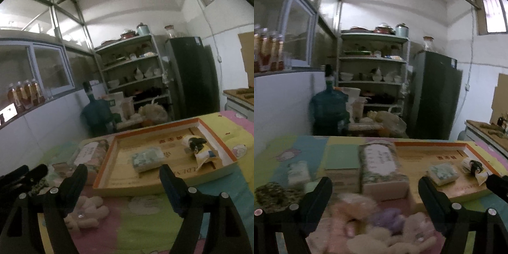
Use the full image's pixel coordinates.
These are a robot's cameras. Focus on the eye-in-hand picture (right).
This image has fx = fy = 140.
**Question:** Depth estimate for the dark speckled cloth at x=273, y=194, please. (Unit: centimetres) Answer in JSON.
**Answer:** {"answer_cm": 17.7}

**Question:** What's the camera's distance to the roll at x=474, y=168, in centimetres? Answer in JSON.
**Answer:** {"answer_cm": 31.0}

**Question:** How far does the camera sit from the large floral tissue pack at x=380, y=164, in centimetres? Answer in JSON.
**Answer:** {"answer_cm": 26.1}

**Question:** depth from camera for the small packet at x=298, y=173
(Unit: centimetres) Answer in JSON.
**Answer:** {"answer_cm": 24.9}

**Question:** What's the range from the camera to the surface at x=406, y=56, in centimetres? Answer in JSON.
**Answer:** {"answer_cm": 178.1}

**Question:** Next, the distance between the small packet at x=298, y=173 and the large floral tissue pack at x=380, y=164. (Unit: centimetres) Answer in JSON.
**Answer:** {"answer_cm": 18.4}

